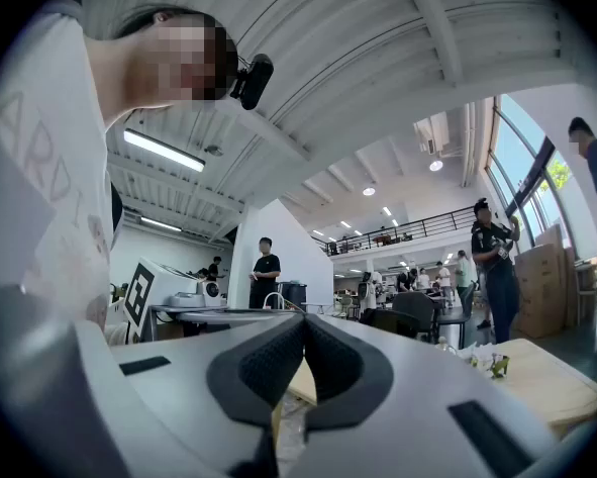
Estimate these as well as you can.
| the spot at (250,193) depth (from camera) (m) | 2.82 |
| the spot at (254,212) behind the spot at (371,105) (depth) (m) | 1.74 |
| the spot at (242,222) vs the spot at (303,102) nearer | spot at (303,102) |
